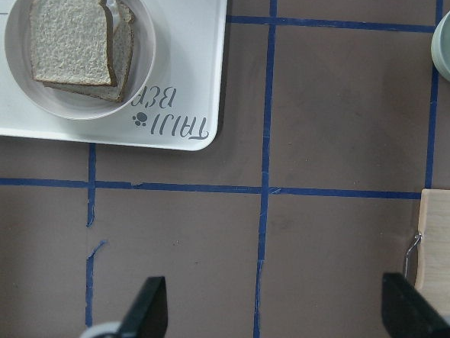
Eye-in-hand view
**Question:** The bread seen at x=72, y=34: lateral and vertical shift needed to align the TCP?
**Answer:** Left: 22.6 centimeters / up: 18.0 centimeters

**Question:** Project the fingertip-to-bread seen at x=72, y=34 vector onto the approach axis: how long is it?
**Answer:** Around 29.0 centimeters

